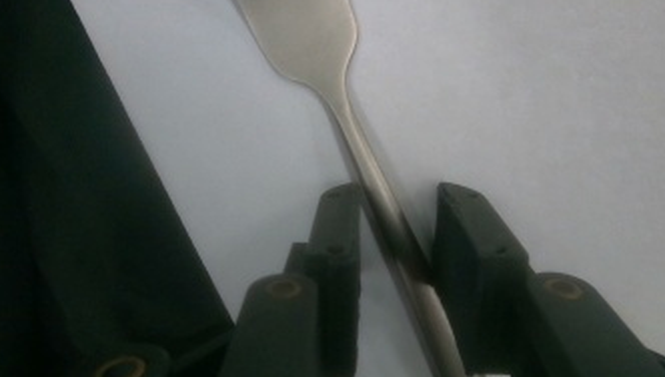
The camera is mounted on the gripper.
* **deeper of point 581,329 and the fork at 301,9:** fork at 301,9
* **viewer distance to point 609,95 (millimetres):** 103
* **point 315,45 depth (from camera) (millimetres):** 105
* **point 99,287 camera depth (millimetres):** 119
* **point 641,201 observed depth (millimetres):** 106
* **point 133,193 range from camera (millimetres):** 113
